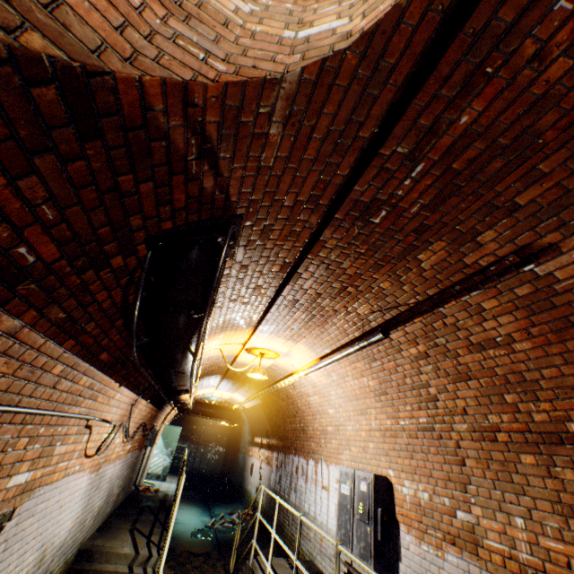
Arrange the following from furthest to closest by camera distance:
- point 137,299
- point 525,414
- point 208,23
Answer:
point 525,414 → point 137,299 → point 208,23

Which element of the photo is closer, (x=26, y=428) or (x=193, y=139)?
(x=193, y=139)

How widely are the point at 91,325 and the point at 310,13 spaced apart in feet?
8.62

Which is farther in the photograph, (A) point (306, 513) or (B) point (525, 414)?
(A) point (306, 513)

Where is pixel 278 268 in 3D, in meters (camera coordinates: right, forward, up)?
(-0.10, 3.27, 0.21)

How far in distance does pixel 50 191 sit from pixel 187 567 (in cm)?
962

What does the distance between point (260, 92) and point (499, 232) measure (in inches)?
78.7

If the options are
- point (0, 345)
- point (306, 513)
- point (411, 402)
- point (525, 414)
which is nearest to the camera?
point (0, 345)

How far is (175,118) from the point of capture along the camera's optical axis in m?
1.33

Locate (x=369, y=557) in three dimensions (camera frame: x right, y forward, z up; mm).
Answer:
(1206, 4219, -3975)

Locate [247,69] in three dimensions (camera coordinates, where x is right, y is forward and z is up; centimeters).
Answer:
(-19, 137, 104)

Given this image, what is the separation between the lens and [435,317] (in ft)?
10.3

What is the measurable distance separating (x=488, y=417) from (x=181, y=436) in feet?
65.7

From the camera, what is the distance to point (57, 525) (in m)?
3.64

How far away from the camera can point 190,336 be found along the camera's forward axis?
2395 millimetres

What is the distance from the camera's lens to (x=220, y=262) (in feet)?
7.11

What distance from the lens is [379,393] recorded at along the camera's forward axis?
469 cm

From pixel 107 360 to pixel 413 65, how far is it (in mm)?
3523

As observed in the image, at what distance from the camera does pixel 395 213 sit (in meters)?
2.18

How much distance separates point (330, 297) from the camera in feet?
11.5

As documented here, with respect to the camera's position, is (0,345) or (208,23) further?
(0,345)

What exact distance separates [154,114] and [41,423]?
2665 mm

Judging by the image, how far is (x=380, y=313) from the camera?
3.65 m
